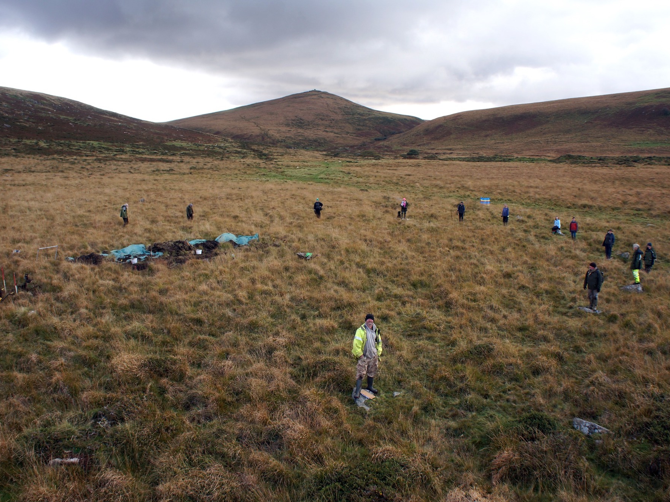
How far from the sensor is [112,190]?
3115cm

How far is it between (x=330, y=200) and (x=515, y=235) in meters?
14.7

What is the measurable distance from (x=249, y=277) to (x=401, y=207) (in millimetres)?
15158

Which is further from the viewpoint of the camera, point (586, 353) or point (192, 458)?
point (586, 353)

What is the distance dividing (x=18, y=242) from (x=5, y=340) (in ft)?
35.0

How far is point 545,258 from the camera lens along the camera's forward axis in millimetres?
15826

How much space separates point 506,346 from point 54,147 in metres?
72.5

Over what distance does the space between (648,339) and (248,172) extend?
47455 millimetres

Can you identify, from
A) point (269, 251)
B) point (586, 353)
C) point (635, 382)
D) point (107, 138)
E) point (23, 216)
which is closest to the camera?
point (635, 382)

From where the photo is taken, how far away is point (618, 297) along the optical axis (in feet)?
37.6

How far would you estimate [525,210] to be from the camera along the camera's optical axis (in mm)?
26430

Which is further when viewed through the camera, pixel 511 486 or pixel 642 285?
pixel 642 285

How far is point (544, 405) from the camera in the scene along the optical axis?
643 centimetres

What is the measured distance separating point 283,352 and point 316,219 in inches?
593

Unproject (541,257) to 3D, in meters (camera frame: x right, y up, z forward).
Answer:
(9.37, -0.28, 16.02)

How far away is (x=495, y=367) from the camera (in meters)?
7.66

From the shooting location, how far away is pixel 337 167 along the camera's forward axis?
5631 centimetres

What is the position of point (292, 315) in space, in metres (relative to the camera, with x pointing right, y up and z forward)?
(-1.20, -1.82, 9.94)

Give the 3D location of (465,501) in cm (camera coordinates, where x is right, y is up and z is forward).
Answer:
(165, -317, 447)

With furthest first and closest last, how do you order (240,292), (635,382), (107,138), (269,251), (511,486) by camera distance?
(107,138), (269,251), (240,292), (635,382), (511,486)

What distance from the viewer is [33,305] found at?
32.3ft

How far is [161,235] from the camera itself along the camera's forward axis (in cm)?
1813

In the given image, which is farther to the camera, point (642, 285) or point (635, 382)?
point (642, 285)
